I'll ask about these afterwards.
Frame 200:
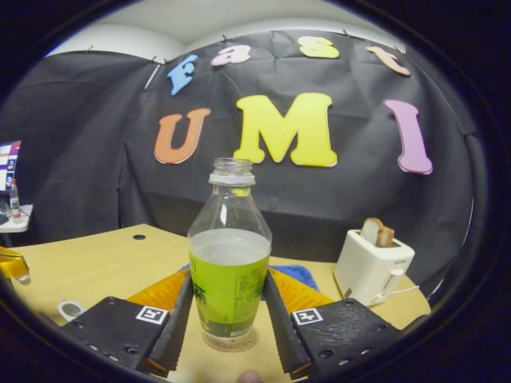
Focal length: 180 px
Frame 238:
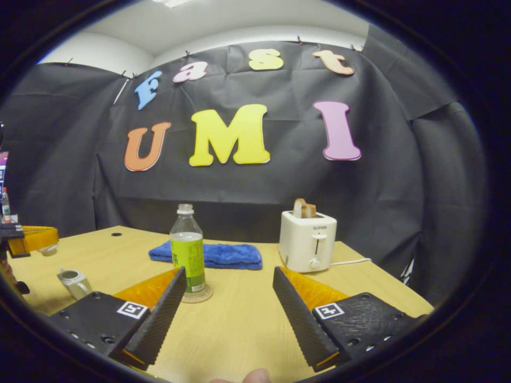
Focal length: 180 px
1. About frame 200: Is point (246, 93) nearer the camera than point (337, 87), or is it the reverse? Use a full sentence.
From the camera's viewpoint, the closer of point (246, 93) and point (337, 87) is point (337, 87).
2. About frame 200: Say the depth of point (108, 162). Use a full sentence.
The estimated depth of point (108, 162) from the camera is 0.74 m.
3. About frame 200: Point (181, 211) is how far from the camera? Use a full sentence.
The z-distance from the camera to point (181, 211) is 0.66 m.
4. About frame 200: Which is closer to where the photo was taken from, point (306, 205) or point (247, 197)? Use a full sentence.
In the comparison between point (306, 205) and point (247, 197), the closer to the camera is point (247, 197).
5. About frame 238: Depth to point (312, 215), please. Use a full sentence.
The distance between the lens and point (312, 215) is 0.47 m.
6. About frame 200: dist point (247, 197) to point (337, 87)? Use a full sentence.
The straight-line distance between point (247, 197) and point (337, 87) is 0.67 m.
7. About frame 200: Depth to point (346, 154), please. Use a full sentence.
The camera depth at point (346, 154) is 0.47 m.
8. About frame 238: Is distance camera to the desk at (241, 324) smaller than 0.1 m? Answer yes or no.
No
